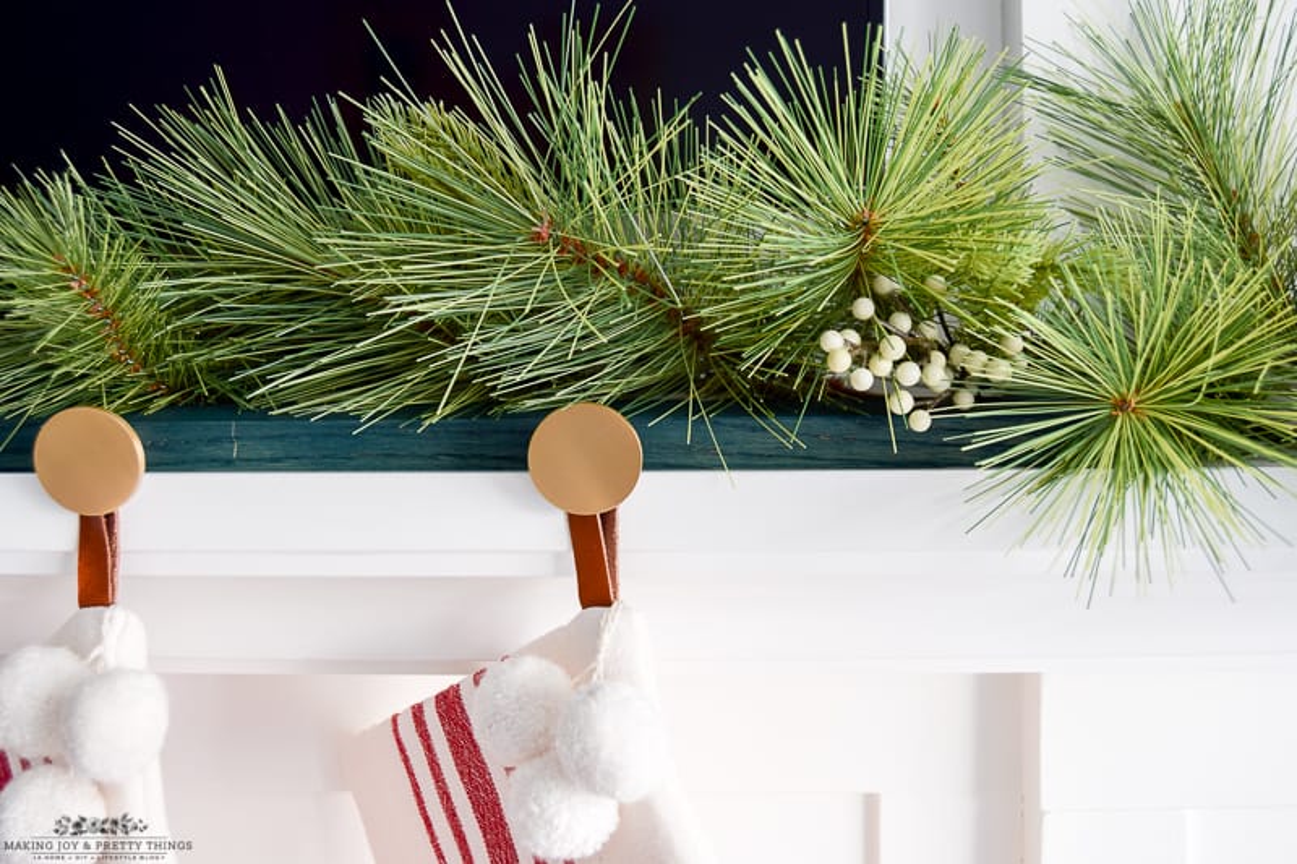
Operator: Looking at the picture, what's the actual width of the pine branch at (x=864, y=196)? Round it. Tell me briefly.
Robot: Roughly 15 cm.
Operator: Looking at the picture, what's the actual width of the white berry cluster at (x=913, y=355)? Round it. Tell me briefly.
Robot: Roughly 8 cm.
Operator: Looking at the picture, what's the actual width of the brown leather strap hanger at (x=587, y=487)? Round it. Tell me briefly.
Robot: Roughly 4 cm.
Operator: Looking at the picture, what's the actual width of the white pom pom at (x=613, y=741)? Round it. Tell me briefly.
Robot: Roughly 5 cm.
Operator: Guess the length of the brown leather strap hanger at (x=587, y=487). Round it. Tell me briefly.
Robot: It measures roughly 9 cm.
